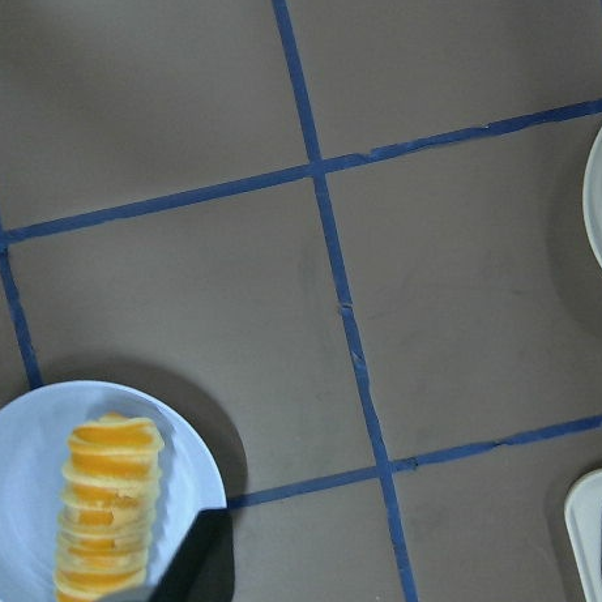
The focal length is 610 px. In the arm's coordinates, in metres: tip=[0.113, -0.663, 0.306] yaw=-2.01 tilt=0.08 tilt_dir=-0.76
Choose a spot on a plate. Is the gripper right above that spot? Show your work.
Plate: pixel (7, 504)
Spot straight below the gripper: (378, 367)
Error right in the image: about -0.285 m
Error up in the image: about -0.097 m
Image right, in the arm's axes = (cos(yaw), sin(yaw)) = (cos(-2.01), sin(-2.01)) = (-0.425, -0.905)
Image up, in the arm's axes = (-sin(yaw), cos(yaw)) = (0.905, -0.425)
Move = error right * image right + error up * image up = -0.285 * (-0.425, -0.905) + (-0.097) * (0.905, -0.425) = (0.033, 0.299) m
Target = tip + move = (0.113, -0.663) + (0.033, 0.299) = (0.146, -0.364) m
Length of the move = sqrt(0.033^2 + 0.299^2) = 0.301 m
Lined up (within 0.02 m)? 0.301 >= 0.02, so no
